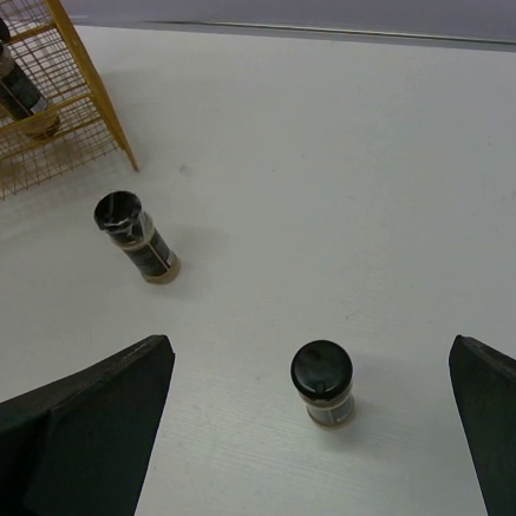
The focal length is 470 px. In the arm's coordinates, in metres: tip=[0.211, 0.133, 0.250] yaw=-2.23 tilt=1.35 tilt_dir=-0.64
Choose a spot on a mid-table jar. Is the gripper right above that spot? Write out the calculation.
Mid-table jar: pixel (135, 235)
Spot straight below the gripper: (342, 458)
Error right in the image ≈ -0.169 m
Error up in the image ≈ 0.171 m
Image right, in the arm's axes = (cos(yaw), sin(yaw)) = (cos(-2.23), sin(-2.23)) = (-0.612, -0.790)
Image up, in the arm's axes = (-sin(yaw), cos(yaw)) = (0.790, -0.612)
Move = error right · image right + error up · image up = -0.169 · (-0.612, -0.790) + 0.171 · (0.790, -0.612) = (0.239, 0.029) m
New position = tip + move = (0.211, 0.133) + (0.239, 0.029) = (0.450, 0.162) m
Length of the move = √(0.239² + 0.029²) = 0.241 m
Lined up (within 0.02 m)? 0.241 ≥ 0.02, so no
